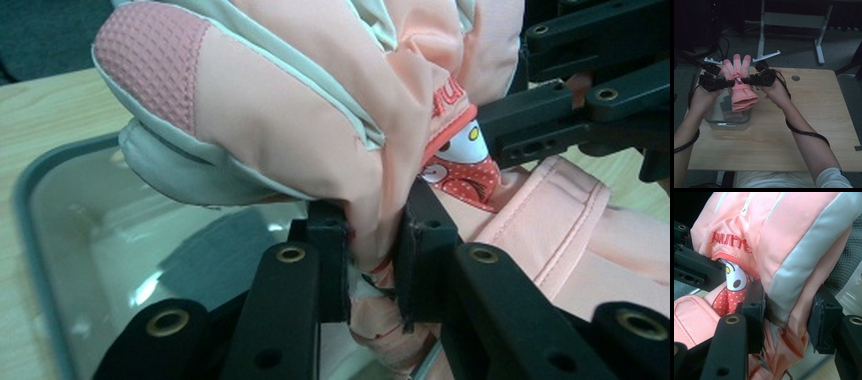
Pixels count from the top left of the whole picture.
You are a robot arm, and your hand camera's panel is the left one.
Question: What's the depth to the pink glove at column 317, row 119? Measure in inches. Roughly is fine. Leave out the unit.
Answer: 3

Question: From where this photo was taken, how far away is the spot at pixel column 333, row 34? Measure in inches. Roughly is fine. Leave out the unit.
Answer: 3

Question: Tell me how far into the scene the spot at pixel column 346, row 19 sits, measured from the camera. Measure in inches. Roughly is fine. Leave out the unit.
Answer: 3

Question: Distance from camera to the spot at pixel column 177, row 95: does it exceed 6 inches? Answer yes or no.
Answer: No

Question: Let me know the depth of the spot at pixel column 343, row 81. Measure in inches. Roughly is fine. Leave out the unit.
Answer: 3

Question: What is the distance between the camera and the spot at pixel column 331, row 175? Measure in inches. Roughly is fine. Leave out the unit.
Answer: 3

